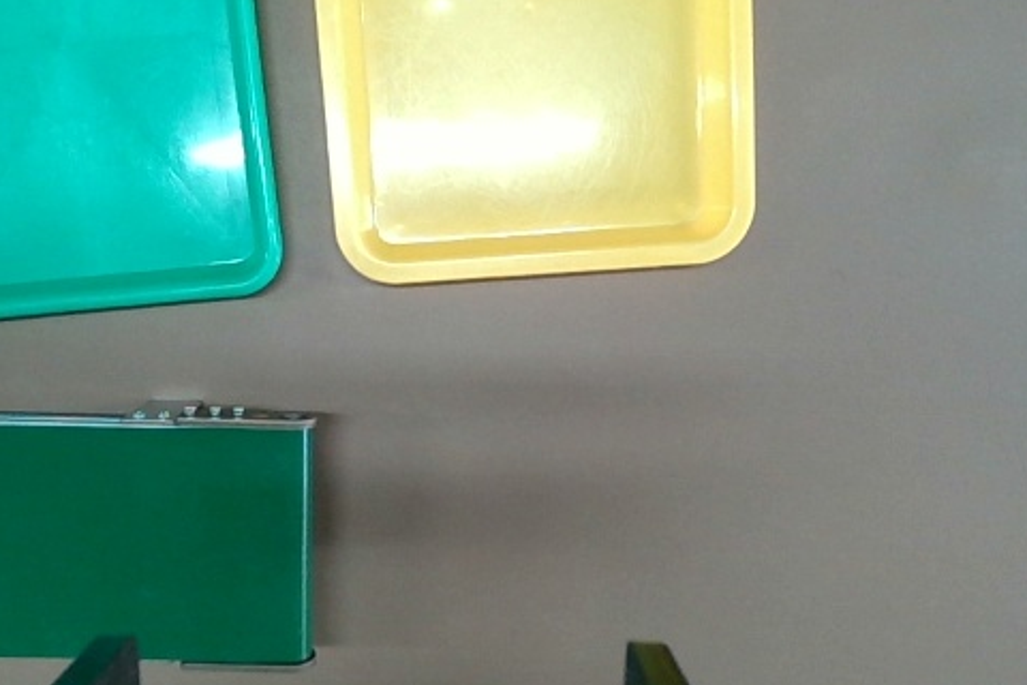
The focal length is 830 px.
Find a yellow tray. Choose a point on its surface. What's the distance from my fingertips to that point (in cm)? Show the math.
Where the fingertips would meet: at (389, 662), depth: about 16.4 cm
Yellow tray: at (535, 5), depth: about 52.3 cm
Ahead = object depth - fingertip depth = 52.3 - 16.4 = 35.9 cm
Right of the fingertips: about 6.9 cm
Down from the fingertips: about -28.5 cm
Distance = sqrt(ahead^2 + right^2 + down^2) = sqrt(35.9^2 + 6.9^2 + (-28.5)^2) = 46.4 cm
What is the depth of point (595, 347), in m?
0.55
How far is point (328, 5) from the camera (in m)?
0.50
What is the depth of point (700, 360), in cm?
55.5
